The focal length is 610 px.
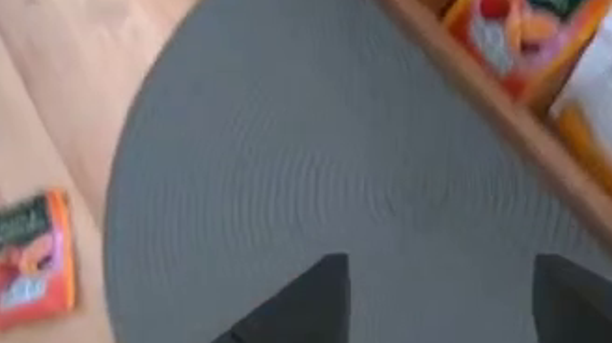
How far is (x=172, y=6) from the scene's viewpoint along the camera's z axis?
39.5 centimetres

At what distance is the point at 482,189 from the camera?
0.974 feet

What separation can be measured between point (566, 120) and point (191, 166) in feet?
0.682

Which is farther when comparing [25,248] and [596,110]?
[25,248]

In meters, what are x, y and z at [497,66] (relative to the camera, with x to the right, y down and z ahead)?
(0.093, -0.051, 0.285)

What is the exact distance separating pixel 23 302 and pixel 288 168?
6.90 inches

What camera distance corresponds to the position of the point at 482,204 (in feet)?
0.968

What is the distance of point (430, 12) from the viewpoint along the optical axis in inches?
11.67

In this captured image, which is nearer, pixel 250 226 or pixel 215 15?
pixel 250 226

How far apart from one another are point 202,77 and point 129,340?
0.508 feet

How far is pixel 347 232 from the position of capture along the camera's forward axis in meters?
0.317

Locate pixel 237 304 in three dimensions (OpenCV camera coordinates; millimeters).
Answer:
(-35, 71, 330)

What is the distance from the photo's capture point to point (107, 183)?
14.95 inches

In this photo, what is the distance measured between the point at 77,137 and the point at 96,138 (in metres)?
0.014

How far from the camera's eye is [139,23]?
15.78 inches

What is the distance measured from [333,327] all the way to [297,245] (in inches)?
9.55

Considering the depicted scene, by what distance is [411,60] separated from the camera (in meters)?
0.327

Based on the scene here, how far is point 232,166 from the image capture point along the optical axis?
35.0 centimetres

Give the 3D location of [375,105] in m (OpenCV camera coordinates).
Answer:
(0.039, -0.036, 0.328)

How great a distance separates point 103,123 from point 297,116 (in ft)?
0.418

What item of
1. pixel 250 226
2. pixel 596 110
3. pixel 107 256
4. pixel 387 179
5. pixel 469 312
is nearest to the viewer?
pixel 596 110

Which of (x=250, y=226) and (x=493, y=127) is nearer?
(x=493, y=127)

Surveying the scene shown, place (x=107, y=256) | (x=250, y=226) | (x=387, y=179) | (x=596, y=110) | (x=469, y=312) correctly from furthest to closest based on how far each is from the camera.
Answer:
1. (x=107, y=256)
2. (x=250, y=226)
3. (x=387, y=179)
4. (x=469, y=312)
5. (x=596, y=110)
